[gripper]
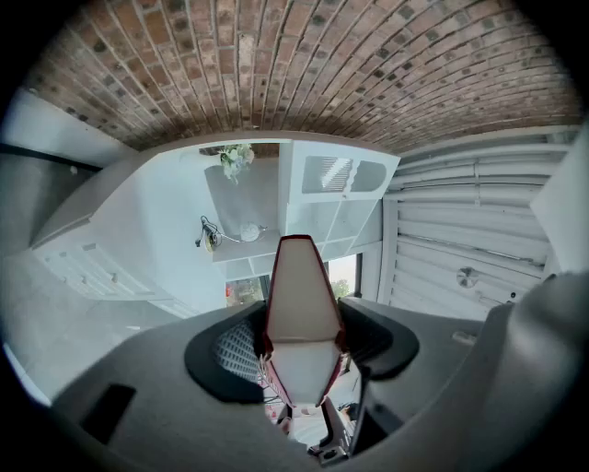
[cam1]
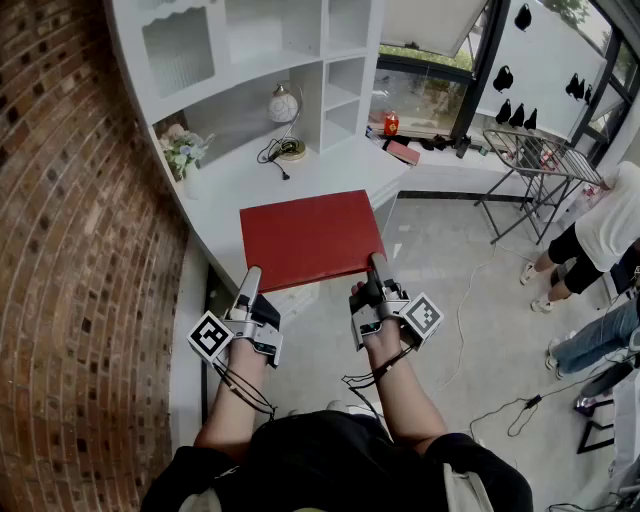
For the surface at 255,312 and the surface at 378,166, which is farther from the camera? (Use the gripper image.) The surface at 378,166.
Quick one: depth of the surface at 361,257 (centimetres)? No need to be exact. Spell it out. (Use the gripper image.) Two hundred sixteen centimetres.
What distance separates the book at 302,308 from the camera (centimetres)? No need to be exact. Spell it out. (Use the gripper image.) Ten centimetres.
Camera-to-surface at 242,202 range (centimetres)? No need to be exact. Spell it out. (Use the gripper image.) One hundred twenty-three centimetres.
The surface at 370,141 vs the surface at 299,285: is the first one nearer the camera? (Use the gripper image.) No.
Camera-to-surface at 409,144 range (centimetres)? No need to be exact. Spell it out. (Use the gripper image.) Eighty-eight centimetres.
